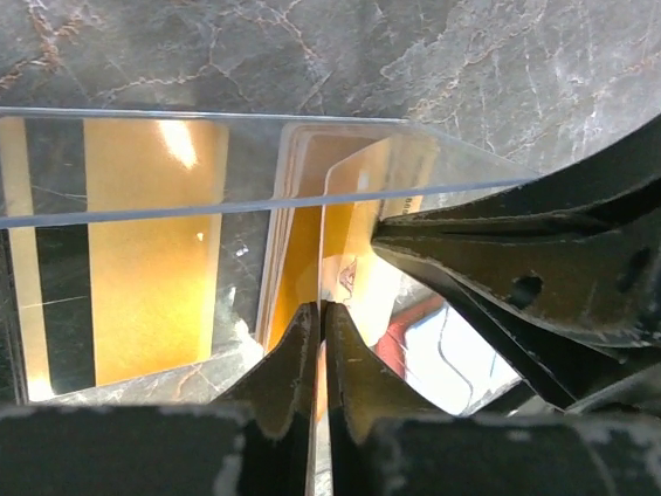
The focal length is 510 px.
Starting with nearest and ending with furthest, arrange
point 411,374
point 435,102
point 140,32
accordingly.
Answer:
1. point 140,32
2. point 435,102
3. point 411,374

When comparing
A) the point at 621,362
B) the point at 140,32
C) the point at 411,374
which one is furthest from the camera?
the point at 411,374

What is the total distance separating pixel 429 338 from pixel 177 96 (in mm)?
172

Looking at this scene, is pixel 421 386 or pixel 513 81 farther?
pixel 421 386

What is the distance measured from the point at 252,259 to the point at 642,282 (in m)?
0.131

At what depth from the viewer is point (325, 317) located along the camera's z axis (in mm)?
132

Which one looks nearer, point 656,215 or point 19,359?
point 656,215

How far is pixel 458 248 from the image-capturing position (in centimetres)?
13.5

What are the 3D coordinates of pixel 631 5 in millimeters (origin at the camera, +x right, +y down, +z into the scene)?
(137, -111, 229)

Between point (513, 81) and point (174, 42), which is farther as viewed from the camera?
point (513, 81)

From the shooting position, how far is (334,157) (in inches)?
6.51

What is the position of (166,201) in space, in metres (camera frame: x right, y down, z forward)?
(-0.046, -0.013, 0.143)

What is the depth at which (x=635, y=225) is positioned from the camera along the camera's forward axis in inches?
3.19

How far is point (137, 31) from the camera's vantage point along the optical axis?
0.419ft

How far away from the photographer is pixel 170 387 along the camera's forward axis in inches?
7.36

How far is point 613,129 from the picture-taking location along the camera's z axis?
0.889 ft

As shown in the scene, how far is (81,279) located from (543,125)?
0.204 metres

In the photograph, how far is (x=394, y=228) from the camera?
167 millimetres

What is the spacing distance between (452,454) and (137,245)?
136 millimetres

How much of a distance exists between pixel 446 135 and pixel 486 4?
0.049 metres

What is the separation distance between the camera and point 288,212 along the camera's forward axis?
17.5cm

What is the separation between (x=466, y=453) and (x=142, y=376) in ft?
0.539

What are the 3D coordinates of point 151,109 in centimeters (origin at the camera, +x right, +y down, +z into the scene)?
(-4.9, -3.8, 13.8)
